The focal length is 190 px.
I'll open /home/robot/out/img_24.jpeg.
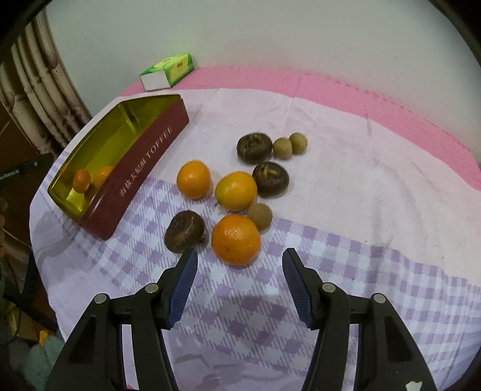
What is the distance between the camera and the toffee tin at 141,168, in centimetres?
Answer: From the look of it, the toffee tin at 141,168 is 21.0 centimeters from the camera.
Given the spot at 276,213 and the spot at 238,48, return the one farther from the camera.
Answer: Comparing the spot at 276,213 with the spot at 238,48, the object at greater depth is the spot at 238,48.
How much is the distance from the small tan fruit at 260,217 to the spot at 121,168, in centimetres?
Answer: The estimated distance from the spot at 121,168 to the small tan fruit at 260,217 is 16.3 centimeters.
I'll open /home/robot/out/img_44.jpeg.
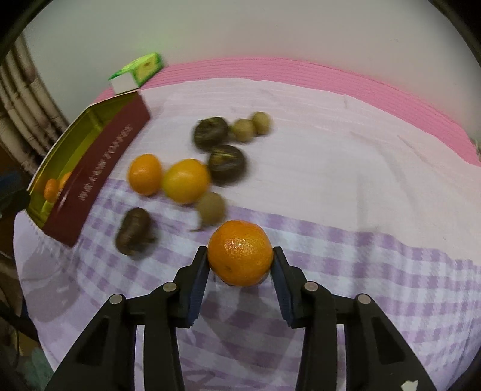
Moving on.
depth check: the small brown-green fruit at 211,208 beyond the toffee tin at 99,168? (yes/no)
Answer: no
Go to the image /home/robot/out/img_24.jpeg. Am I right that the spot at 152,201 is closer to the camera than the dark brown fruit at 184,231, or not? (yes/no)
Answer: no
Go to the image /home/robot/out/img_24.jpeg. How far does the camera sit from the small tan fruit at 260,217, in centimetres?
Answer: The estimated depth of the small tan fruit at 260,217 from the camera is 15.9 centimeters.
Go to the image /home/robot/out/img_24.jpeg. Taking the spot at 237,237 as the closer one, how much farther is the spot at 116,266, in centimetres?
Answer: Along the optical axis, the spot at 116,266 lies beyond the spot at 237,237 by 2.8 centimeters.
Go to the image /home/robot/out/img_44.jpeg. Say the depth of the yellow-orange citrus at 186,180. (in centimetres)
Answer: Along the camera's viewing axis, the yellow-orange citrus at 186,180 is 13.7 centimeters out.
